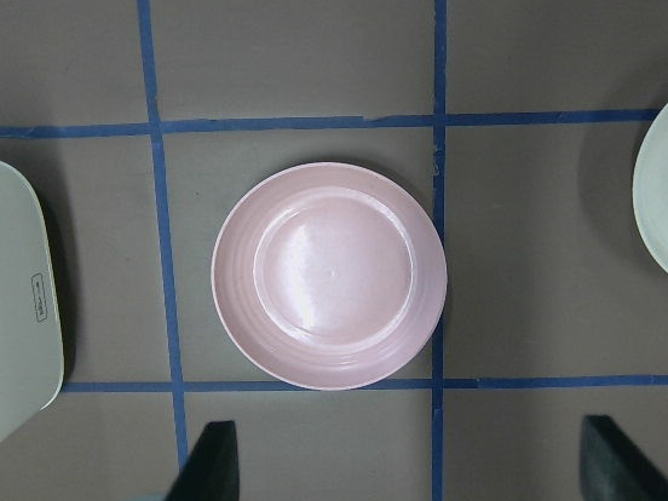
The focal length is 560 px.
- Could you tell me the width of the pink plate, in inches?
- 7.9 inches
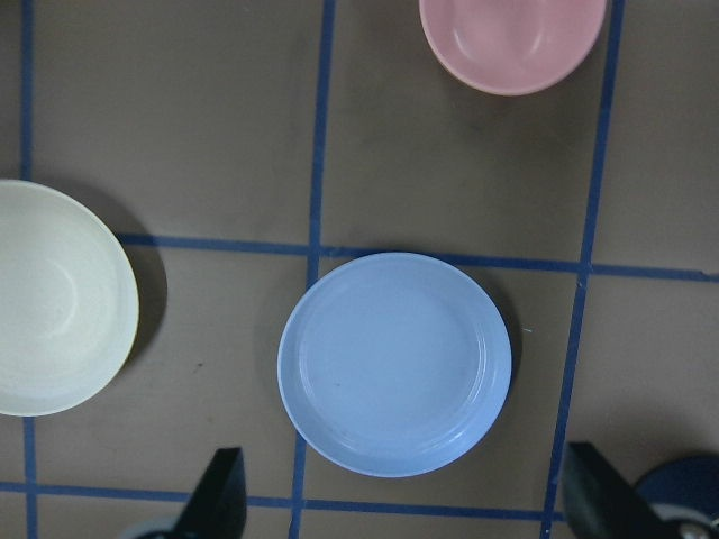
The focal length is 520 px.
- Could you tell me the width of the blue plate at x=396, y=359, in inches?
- 8.0 inches
